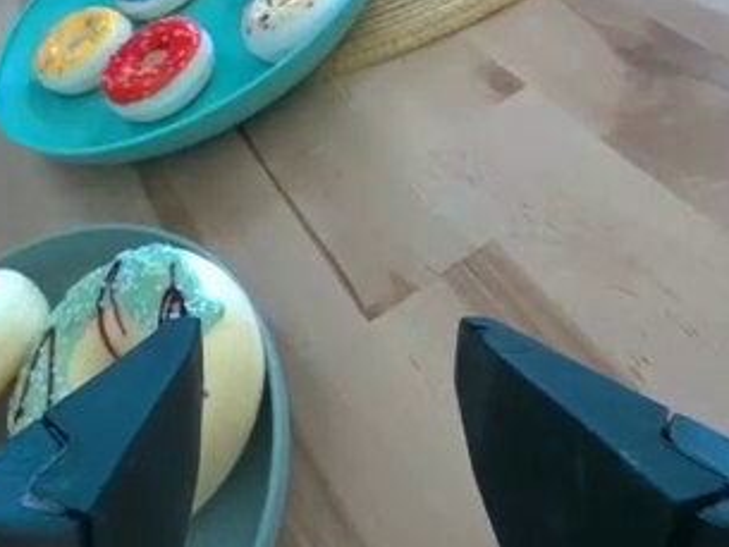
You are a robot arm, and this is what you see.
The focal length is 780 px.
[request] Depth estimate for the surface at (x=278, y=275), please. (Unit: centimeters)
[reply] approximately 25.3 centimetres
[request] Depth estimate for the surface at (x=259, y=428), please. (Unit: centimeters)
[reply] approximately 21.2 centimetres
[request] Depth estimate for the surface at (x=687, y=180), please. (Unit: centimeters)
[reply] approximately 22.2 centimetres
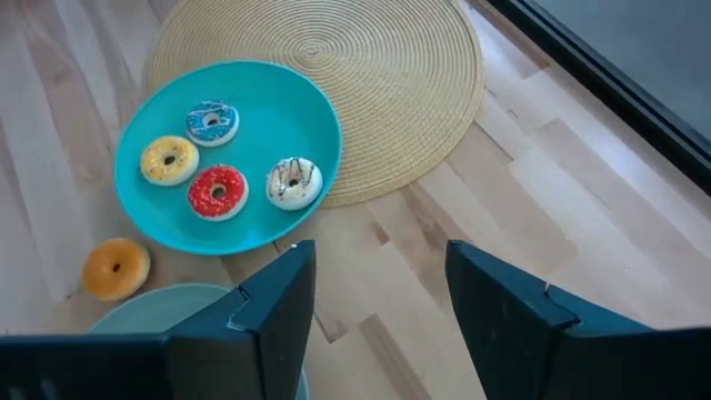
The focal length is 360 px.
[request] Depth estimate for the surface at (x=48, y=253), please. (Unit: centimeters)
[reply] approximately 30.8 centimetres
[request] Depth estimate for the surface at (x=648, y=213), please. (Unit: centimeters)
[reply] approximately 32.4 centimetres
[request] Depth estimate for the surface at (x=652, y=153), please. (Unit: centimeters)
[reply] approximately 35.0 centimetres
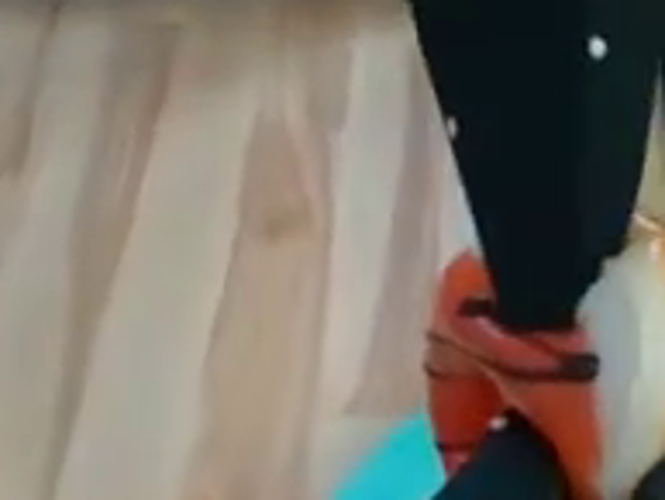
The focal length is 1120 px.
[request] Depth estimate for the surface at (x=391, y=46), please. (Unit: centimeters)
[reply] approximately 57.6 centimetres
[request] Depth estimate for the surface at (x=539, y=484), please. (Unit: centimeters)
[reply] approximately 8.5 centimetres
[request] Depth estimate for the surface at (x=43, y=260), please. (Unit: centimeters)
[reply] approximately 48.6 centimetres
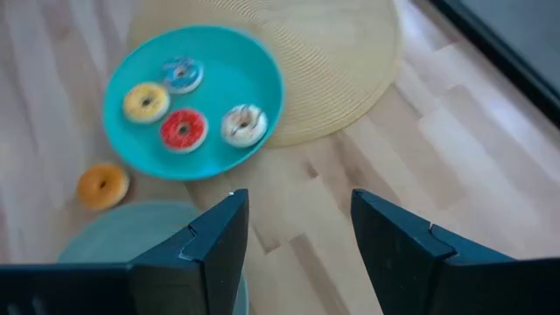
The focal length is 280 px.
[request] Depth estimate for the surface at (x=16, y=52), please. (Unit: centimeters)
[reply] approximately 37.5 centimetres
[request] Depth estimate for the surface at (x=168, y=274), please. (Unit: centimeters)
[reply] approximately 4.3 centimetres
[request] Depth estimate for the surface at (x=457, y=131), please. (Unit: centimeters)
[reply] approximately 32.8 centimetres
